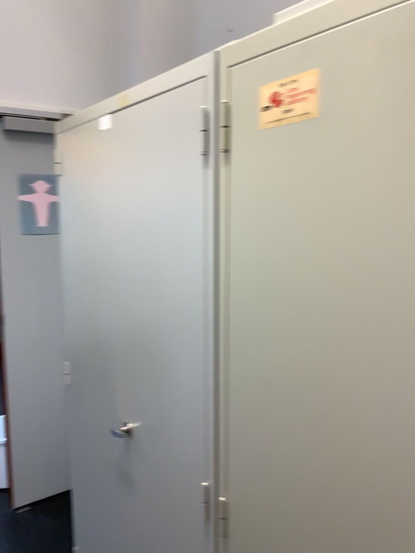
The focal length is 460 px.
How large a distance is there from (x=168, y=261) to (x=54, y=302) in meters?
1.40

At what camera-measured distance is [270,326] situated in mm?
815

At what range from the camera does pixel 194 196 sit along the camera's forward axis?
3.23 ft

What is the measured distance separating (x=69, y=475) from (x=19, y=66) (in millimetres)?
2027

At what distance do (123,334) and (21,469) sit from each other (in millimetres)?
1598

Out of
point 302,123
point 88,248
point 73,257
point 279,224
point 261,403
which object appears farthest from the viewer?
point 73,257

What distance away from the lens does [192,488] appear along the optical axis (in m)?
1.11

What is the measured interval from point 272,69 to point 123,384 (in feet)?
3.07

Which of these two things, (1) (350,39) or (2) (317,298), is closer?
(1) (350,39)

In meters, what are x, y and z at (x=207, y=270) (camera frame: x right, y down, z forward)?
(0.00, 0.00, 0.97)

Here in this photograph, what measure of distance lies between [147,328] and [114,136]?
1.85 feet

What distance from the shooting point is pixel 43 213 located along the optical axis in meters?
2.20

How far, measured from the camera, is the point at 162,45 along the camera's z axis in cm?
226

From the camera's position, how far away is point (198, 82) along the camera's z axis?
0.93 meters

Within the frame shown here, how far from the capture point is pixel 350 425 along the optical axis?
70cm

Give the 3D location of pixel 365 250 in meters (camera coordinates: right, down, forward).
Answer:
(0.22, -0.03, 0.64)

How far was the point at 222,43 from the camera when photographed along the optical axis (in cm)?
193

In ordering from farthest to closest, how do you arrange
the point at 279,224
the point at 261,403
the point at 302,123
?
the point at 261,403 → the point at 279,224 → the point at 302,123

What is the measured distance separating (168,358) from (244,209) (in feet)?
1.42

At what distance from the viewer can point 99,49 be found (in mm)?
2355

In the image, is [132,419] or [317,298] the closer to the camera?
[317,298]

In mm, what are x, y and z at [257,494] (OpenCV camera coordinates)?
(97, 431, 889)

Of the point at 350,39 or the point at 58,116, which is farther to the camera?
the point at 58,116
